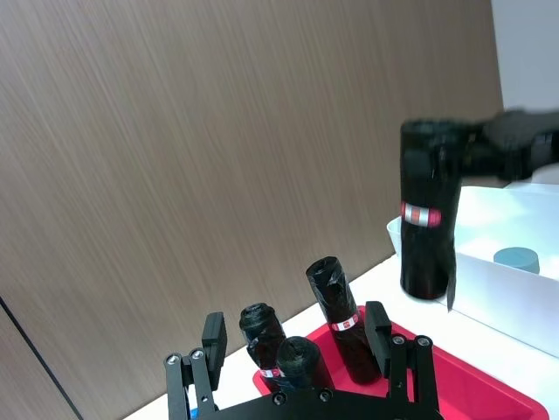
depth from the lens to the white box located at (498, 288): 40.7 cm
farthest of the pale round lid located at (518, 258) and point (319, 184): point (319, 184)
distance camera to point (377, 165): 65.9 cm
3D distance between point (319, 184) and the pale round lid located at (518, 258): 31.1 cm
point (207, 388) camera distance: 14.3 cm
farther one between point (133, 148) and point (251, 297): point (251, 297)
